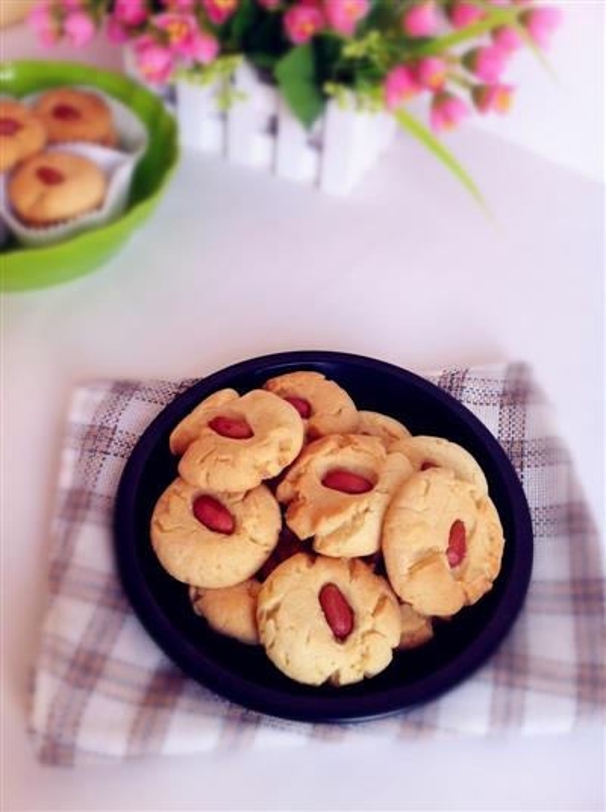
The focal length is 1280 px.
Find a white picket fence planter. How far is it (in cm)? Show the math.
Pixel: (281, 134)
Edges: (129, 70), (377, 158)
Apparent size = sqrt((377 - 129)^2 + (158 - 70)^2) = 263 px
Real size ≈ 15.5 cm
Distance from the camera = focal length * real size / apparent size = 1280 * 15.5 / 263 = 75.4 cm
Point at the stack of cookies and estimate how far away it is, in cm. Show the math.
Pixel: (321, 526)
Edges: (179, 477), (491, 584)
Apparent size = sqrt((491 - 179)^2 + (584 - 477)^2) = 330 px
Real size ≈ 13.9 cm
Distance from the camera = focal length * real size / apparent size = 1280 * 13.9 / 330 = 53.9 cm
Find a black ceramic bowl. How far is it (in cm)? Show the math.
Pixel: (252, 661)
Edges: (118, 564), (531, 540)
Apparent size = sqrt((531 - 118)^2 + (564 - 540)^2) = 414 px
Real size ≈ 17.3 cm
Distance from the camera = focal length * real size / apparent size = 1280 * 17.3 / 414 = 53.5 cm
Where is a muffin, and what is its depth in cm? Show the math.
Pixel: (55, 188)
Edges: (8, 196), (105, 179)
Apparent size = sqrt((105 - 8)^2 + (196 - 179)^2) = 98 px
Real size ≈ 5.3 cm
Distance from the camera = focal length * real size / apparent size = 1280 * 5.3 / 98 = 69.2 cm
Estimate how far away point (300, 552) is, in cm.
54.5
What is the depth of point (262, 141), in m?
0.755
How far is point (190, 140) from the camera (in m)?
0.779
